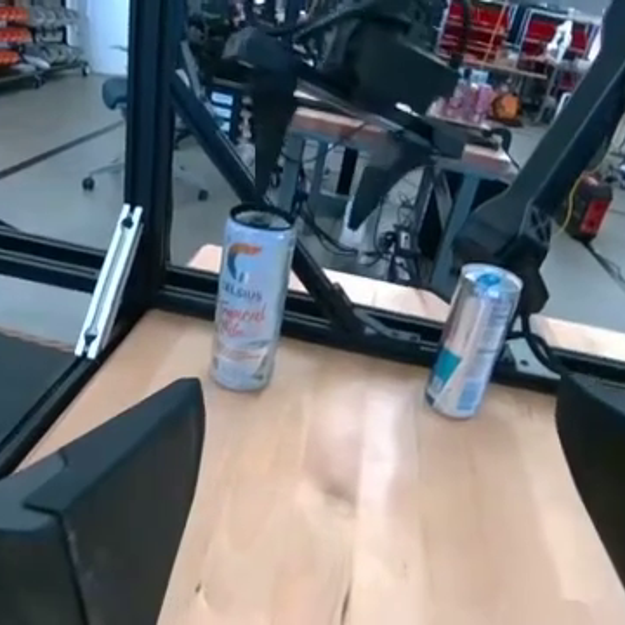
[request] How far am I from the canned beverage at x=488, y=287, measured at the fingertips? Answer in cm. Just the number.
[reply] 38.2
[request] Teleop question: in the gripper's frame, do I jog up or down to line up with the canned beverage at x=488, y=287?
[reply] down
